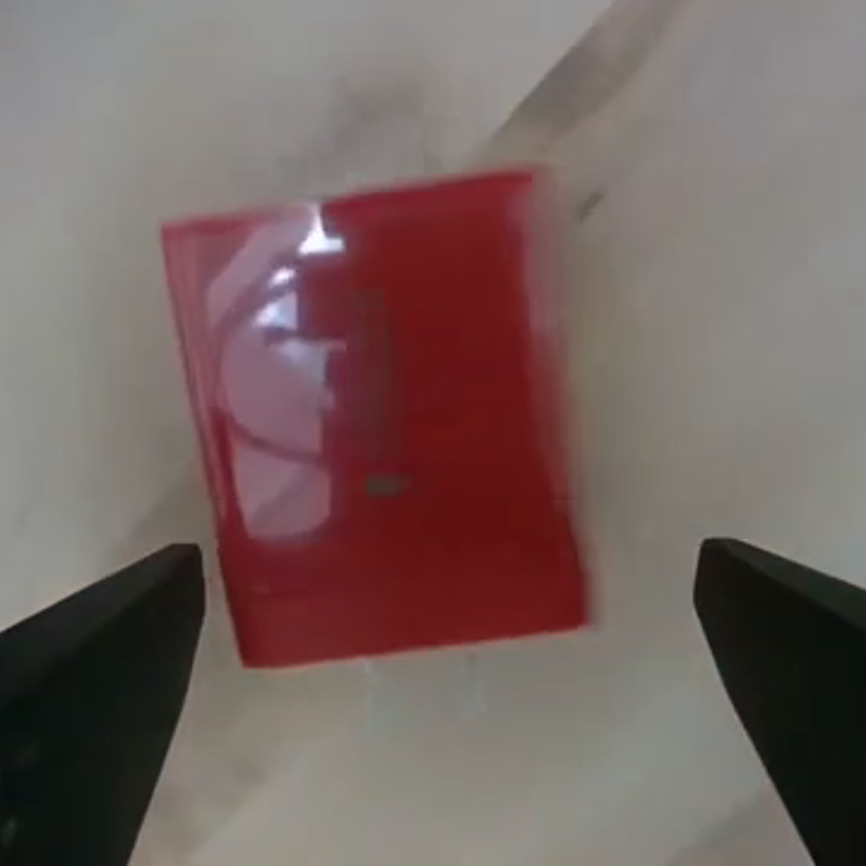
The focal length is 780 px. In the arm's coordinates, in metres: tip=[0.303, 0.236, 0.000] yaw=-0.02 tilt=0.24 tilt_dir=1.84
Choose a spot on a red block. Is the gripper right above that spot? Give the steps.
Red block: at (383, 412)
Going straight down, the gripper lands at: (462, 576)
Offset right in the picture ≈ -0.009 m
Offset up in the picture ≈ 0.024 m
Picture right, in the arm's axes = (cos(yaw), sin(yaw)) = (cos(-0.02), sin(-0.02)) = (1.000, -0.020)
Picture up, in the arm's axes = (-sin(yaw), cos(yaw)) = (0.020, 1.000)
Move = offset right × picture right + offset up × picture up = -0.009 × (1.000, -0.020) + 0.024 × (0.020, 1.000) = (-0.009, 0.024) m
Target = tip + move = (0.303, 0.236) + (-0.009, 0.024) = (0.294, 0.260) m
Distance to move = √((-0.009)² + 0.024²) = 0.026 m
Lined up (within 0.02 m)? 0.026 ≥ 0.02, so no
